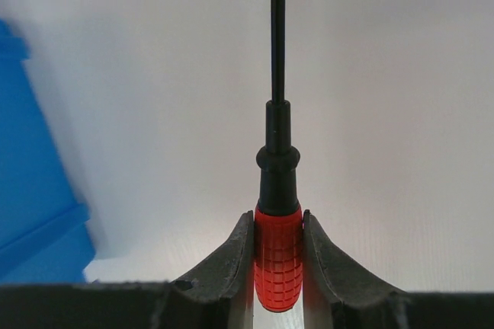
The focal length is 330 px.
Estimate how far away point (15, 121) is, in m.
0.240
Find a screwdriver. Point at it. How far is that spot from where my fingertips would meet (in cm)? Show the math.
Where the fingertips would meet: at (280, 220), depth ≈ 14.9 cm
Screwdriver: at (277, 213), depth ≈ 13.1 cm
Forward = object depth - fingertip depth = 13.1 - 14.9 = -1.8 cm
Right of the fingertips ≈ -0.1 cm
Down from the fingertips ≈ -0.5 cm
Total distance = √(forward² + right² + down²) = √((-1.8)² + (-0.1)² + (-0.5)²) = 1.9 cm
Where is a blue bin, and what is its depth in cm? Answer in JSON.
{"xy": [24, 240], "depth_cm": 22.5}
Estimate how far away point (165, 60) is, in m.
0.248
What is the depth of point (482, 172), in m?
0.258
